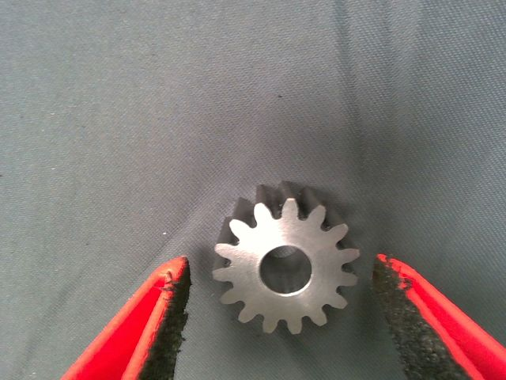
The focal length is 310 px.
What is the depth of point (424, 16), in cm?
9.3
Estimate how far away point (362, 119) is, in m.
0.100
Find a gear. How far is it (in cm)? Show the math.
Location: (292, 225)
Edge pixels: (234, 215), (324, 304)
Apparent size = sqrt((324 - 234)^2 + (304 - 215)^2) = 127 px
Physical size: about 3.7 cm
Distance = focal length * physical size / apparent size = 310 * 3.7 / 127 = 9.0 cm
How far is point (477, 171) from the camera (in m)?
0.103
